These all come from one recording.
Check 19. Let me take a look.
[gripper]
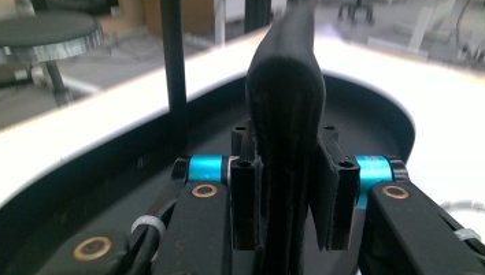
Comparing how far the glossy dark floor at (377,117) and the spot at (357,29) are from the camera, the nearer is the glossy dark floor at (377,117).
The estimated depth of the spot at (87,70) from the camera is 184cm.
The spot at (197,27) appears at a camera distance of 244cm.
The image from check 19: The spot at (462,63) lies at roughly 214cm from the camera.
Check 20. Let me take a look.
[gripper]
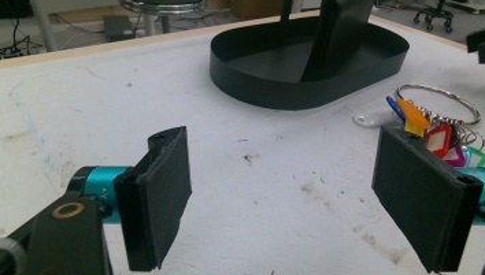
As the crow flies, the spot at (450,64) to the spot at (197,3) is 89cm.
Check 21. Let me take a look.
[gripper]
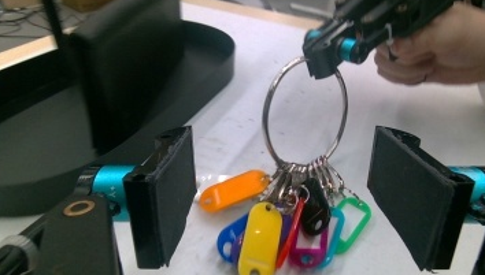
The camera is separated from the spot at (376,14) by 20cm.
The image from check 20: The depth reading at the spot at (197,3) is 109cm.
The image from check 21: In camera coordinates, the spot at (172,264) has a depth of 17cm.
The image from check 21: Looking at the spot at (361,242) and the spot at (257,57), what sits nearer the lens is the spot at (361,242).
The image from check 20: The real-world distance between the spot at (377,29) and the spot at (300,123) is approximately 28cm.
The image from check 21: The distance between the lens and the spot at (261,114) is 29cm.
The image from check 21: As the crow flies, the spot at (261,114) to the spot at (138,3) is 14cm.
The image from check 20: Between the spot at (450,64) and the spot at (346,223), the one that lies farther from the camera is the spot at (450,64).
